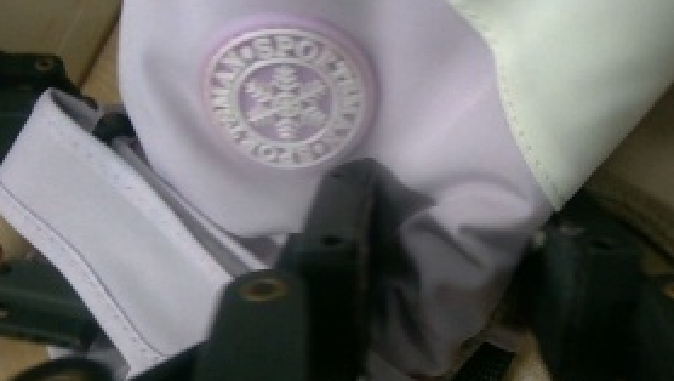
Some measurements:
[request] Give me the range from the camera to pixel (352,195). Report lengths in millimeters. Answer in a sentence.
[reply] In this image, the depth of pixel (352,195) is roughly 88 mm.
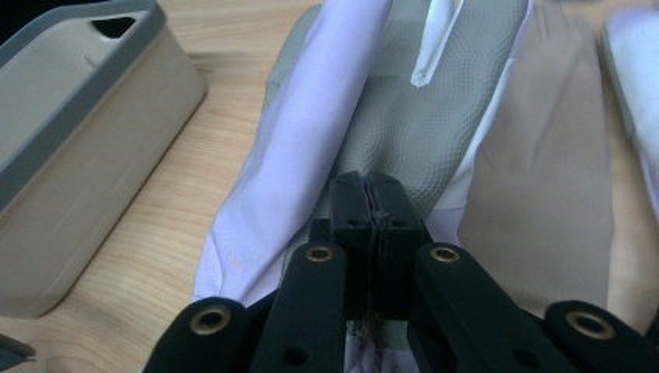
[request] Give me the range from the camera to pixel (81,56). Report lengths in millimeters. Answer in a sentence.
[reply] In this image, the depth of pixel (81,56) is roughly 367 mm.
